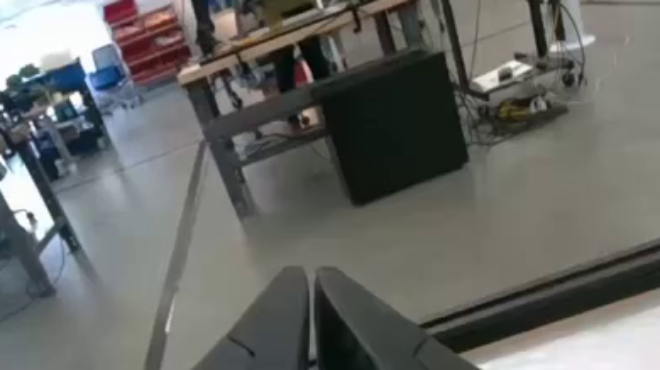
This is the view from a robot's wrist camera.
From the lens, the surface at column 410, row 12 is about 2.9 m away.
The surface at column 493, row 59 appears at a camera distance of 3.9 m.
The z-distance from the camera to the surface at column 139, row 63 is 4.8 m.
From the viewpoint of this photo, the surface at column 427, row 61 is 2.5 m away.
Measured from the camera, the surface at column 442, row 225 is 2.4 m away.
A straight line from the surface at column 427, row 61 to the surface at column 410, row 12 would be 0.5 m long.
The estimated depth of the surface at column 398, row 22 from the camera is 3.1 m.
